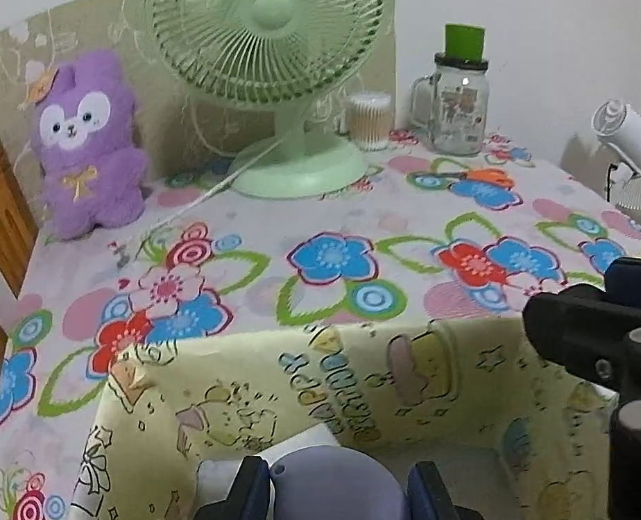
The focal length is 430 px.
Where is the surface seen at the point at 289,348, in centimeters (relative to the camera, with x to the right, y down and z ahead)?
(-1.2, 3.5, 16.9)

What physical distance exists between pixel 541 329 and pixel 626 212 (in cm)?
86.4

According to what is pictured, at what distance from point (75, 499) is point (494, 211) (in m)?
0.452

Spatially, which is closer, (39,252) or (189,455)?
(189,455)

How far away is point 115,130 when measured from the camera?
43.8cm

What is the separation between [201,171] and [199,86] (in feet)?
0.681

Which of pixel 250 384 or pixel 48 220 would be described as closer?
pixel 250 384

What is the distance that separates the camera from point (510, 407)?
0.621 ft

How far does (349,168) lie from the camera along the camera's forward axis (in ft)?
1.672

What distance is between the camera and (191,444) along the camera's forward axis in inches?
7.87

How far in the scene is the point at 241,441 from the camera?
0.649 ft

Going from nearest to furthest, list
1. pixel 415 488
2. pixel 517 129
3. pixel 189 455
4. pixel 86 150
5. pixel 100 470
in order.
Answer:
pixel 415 488 → pixel 100 470 → pixel 189 455 → pixel 86 150 → pixel 517 129

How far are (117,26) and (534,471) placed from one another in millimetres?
605

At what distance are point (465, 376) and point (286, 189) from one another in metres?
0.344

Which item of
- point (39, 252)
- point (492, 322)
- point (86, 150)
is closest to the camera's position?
point (492, 322)

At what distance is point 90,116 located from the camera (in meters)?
0.422

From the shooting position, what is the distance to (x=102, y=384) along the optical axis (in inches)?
10.98

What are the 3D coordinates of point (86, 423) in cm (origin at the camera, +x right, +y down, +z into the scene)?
(-16.7, 10.5, 25.1)

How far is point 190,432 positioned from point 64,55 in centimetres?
50.5

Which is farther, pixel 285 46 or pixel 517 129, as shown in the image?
pixel 517 129

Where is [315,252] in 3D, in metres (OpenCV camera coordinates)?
(-0.004, -0.007, 0.390)

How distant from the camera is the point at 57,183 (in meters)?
0.425

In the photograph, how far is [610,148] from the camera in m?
0.696
